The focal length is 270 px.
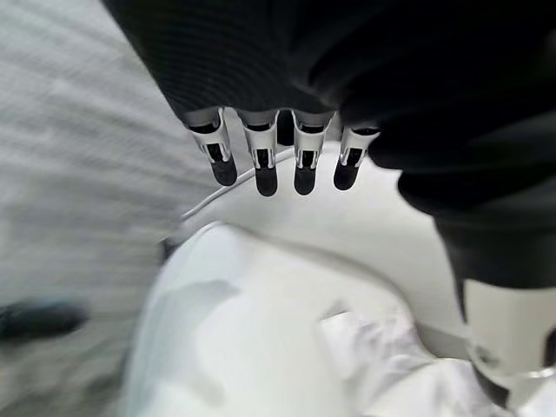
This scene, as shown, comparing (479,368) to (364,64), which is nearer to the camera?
(364,64)

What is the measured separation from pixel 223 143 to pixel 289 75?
0.267 feet

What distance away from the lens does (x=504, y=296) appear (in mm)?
77

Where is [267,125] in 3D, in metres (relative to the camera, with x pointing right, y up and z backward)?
(-0.008, 0.047, -0.128)

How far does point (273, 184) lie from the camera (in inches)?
7.27

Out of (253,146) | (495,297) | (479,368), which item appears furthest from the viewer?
(253,146)

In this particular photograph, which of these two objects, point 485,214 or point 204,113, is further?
point 204,113

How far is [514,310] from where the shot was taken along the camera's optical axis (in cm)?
7.9

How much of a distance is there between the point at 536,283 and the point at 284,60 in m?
0.083

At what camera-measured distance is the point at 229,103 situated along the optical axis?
77 millimetres

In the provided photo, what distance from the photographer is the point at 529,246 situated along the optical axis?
0.201ft

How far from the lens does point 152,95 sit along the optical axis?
0.888 metres

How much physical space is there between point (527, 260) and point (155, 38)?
99mm

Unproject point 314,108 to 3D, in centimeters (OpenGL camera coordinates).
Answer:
(0.9, 3.4, -7.9)

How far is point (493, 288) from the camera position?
3.05 inches

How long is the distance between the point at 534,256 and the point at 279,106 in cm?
7.4

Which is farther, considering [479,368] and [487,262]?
[479,368]

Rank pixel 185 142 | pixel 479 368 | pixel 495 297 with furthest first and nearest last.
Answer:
pixel 185 142
pixel 479 368
pixel 495 297

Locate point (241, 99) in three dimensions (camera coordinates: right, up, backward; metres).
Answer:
(-0.012, 0.034, -0.075)

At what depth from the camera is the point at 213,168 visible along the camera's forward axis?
0.160 meters

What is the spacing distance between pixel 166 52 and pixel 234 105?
0.82 inches

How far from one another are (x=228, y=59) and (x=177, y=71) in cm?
1.5

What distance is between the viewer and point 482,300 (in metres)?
0.084
